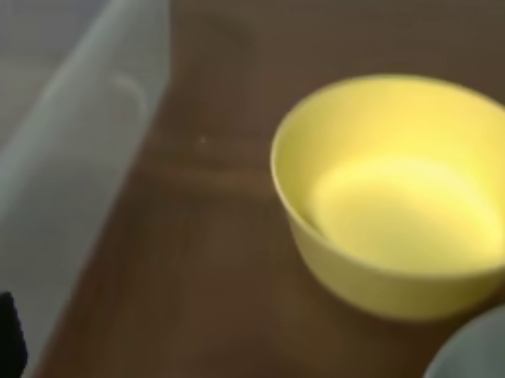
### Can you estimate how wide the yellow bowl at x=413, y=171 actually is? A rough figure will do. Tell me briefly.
A gripper closing on the yellow bowl at x=413, y=171 needs an opening of about 12 centimetres.

